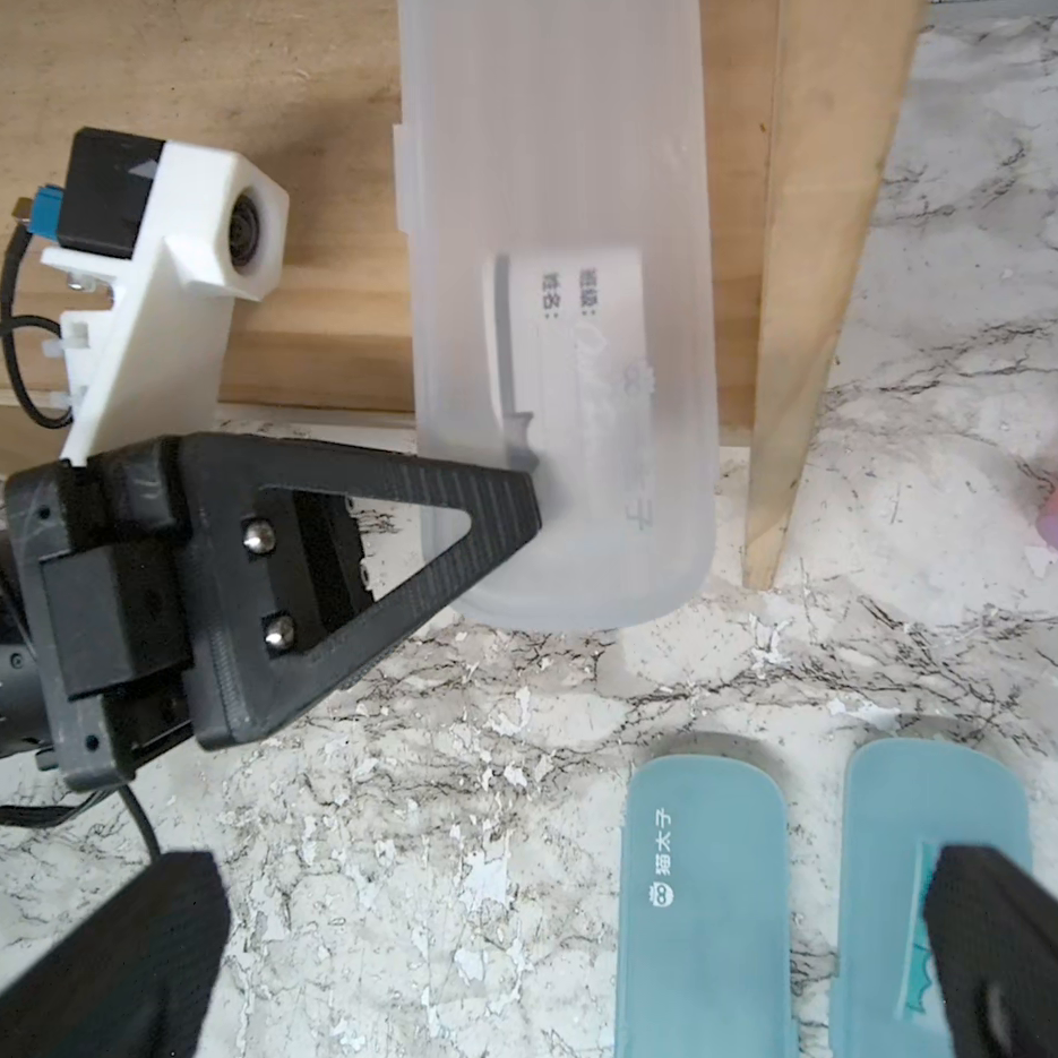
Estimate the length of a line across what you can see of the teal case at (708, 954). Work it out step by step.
True size ≈ 7.5 cm
Opposite edges: (619, 952), (789, 957)
Size in pixels = √((789 − 619)² + (957 − 952)²) = 170 px
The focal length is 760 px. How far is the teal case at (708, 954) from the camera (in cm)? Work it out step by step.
Depth = focal length × true size / size in pixels = 760 × 7.5 / 170 = 33.5 cm
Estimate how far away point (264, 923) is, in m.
0.393
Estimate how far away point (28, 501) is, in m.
0.169
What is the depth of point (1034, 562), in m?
0.370
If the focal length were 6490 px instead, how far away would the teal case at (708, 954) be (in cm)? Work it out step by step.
Depth = focal length × true size / size in pixels = 6490 × 7.5 / 170 = 286.3 cm
